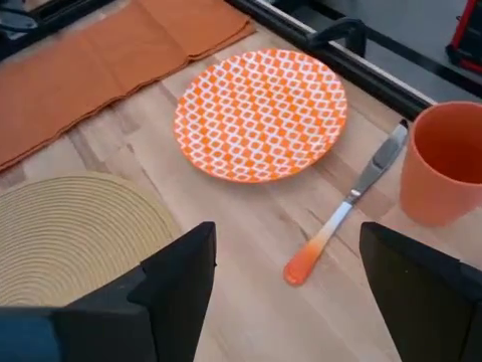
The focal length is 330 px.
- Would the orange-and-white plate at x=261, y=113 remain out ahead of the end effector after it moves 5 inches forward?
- yes
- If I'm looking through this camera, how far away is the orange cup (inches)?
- about 11.3 inches
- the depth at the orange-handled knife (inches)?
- about 13.0 inches
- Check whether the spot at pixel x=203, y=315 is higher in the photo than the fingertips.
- no
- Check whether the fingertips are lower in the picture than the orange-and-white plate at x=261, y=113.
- yes
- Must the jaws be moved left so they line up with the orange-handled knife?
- no
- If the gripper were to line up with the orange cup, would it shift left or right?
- right
